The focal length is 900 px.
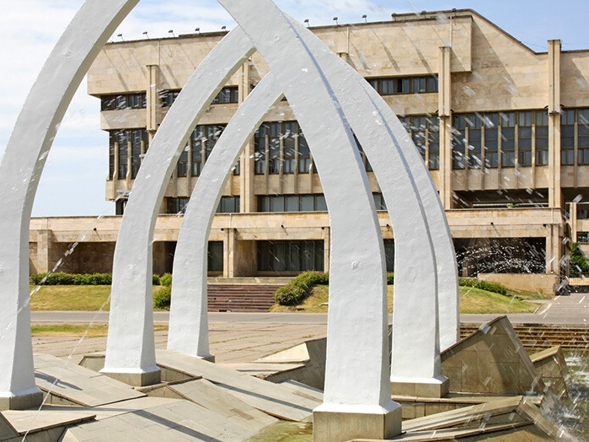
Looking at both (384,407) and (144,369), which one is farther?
(144,369)

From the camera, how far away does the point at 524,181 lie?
4929cm

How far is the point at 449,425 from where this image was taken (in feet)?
35.9

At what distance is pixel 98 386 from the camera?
42.0 ft

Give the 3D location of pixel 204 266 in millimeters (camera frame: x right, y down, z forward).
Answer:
(-1603, 815, 16081)

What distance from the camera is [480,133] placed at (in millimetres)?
49685

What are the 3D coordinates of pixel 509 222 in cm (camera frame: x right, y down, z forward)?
(1031, 6, 4356)

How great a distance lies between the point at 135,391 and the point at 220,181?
14.7 feet

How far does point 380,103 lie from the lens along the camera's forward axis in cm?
1623

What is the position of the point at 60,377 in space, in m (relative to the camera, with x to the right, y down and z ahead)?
(-3.33, 2.22, 12.89)

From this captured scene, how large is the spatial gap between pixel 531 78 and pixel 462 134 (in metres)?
4.72

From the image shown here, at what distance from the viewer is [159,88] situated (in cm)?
5337

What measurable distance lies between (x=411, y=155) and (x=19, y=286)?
7757mm

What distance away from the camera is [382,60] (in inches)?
1961

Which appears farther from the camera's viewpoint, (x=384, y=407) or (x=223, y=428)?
(x=223, y=428)

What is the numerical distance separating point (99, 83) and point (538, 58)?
26.1 m

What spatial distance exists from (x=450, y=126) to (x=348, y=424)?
1612 inches

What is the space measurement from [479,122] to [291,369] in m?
35.7

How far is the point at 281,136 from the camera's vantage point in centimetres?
5194

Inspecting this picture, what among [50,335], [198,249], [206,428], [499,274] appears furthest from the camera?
[499,274]

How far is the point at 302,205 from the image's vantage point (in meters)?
53.0

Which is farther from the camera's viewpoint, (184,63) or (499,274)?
(184,63)

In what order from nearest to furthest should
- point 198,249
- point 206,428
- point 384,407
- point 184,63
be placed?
point 384,407 < point 206,428 < point 198,249 < point 184,63
